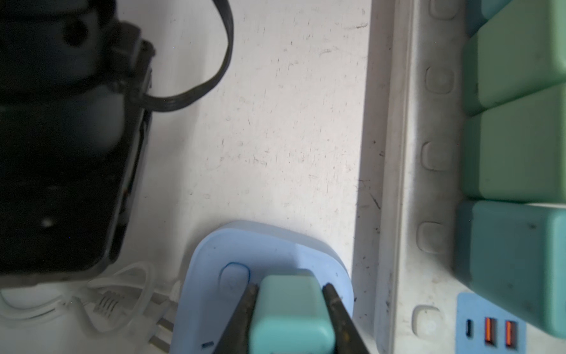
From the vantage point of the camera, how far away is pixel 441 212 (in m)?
0.116

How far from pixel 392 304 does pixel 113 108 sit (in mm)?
151

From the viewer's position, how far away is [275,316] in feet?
0.227

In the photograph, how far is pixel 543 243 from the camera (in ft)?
0.233

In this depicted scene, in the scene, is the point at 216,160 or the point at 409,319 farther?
the point at 216,160

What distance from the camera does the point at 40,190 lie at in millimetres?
74

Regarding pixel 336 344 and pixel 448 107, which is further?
pixel 448 107

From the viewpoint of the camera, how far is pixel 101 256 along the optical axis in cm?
7.3

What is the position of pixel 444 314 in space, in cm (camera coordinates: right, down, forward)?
(8.6, 6.8, 11.3)

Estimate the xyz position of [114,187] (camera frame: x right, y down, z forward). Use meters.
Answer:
(-0.064, 0.004, 0.083)

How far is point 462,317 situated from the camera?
113 millimetres

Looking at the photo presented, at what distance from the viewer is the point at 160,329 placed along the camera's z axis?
0.521ft

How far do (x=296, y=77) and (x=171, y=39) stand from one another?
0.341 feet

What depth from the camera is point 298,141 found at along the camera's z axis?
15.6 centimetres

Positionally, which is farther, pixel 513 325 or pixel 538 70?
pixel 513 325

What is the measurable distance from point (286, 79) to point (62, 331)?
241mm
